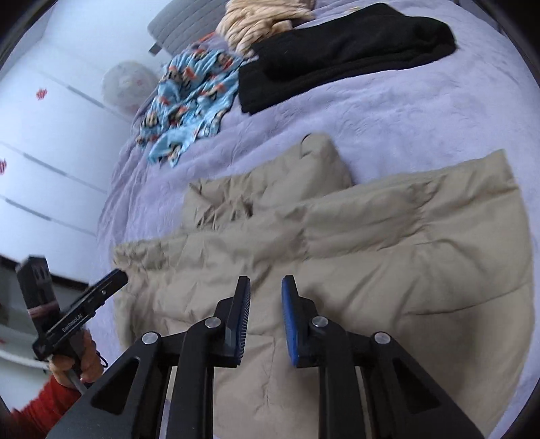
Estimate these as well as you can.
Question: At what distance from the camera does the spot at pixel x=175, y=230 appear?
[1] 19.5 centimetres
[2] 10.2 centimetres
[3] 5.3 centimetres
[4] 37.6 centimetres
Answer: 4

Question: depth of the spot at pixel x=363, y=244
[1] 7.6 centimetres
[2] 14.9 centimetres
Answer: 2

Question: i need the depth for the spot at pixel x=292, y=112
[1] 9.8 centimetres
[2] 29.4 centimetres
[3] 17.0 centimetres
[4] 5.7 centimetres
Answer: 2

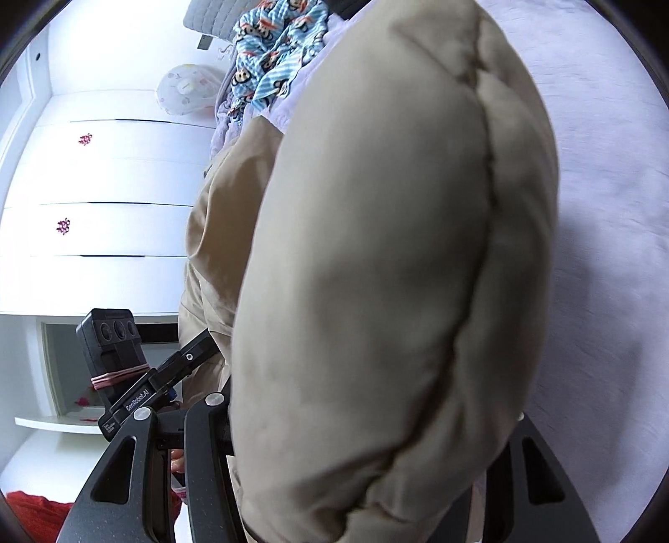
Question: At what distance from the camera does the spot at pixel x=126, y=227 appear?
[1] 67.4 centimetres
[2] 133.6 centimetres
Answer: 2

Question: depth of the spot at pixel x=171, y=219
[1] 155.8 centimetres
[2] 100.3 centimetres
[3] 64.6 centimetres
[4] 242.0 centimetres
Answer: 1

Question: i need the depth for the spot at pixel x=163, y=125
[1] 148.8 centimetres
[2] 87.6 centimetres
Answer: 1

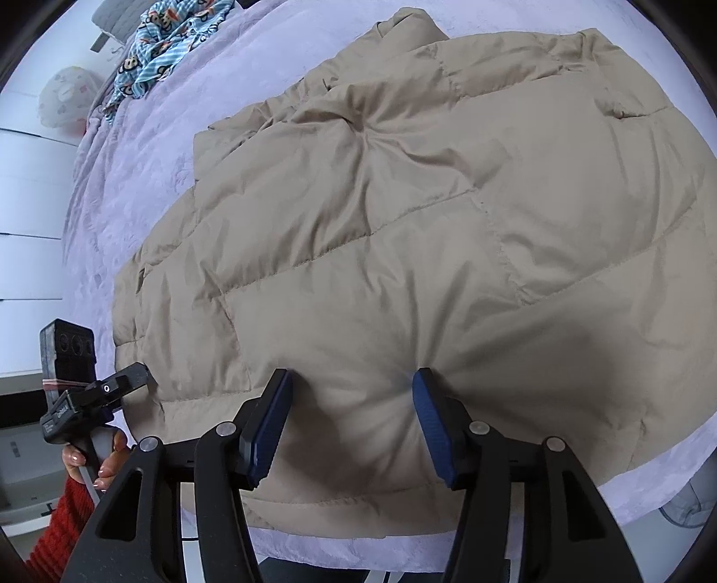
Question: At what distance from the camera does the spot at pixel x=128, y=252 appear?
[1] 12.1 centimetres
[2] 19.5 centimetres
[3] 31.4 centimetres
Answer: 3

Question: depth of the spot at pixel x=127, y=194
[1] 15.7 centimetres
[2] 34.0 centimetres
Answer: 2

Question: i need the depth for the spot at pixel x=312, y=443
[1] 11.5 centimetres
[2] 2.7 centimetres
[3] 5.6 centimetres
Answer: 1

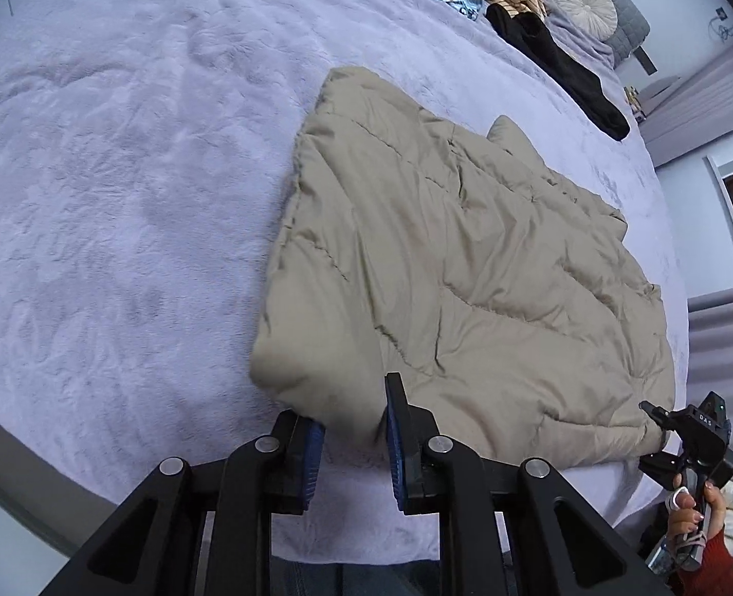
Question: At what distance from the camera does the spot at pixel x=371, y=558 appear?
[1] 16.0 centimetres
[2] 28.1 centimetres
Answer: 1

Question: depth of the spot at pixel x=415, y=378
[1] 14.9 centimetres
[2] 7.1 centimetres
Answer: 1

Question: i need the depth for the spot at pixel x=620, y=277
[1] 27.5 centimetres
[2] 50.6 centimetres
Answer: 1

